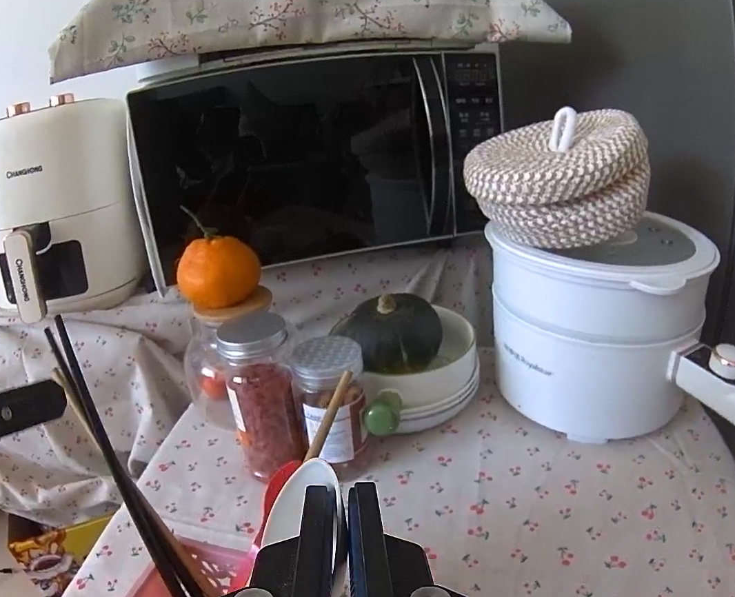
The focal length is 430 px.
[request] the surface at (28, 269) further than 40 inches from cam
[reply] No
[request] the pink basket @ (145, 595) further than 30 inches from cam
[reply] No
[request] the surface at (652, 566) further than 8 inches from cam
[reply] Yes
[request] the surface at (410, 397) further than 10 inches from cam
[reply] Yes
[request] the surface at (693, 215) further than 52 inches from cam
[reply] No
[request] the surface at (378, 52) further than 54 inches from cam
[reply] No
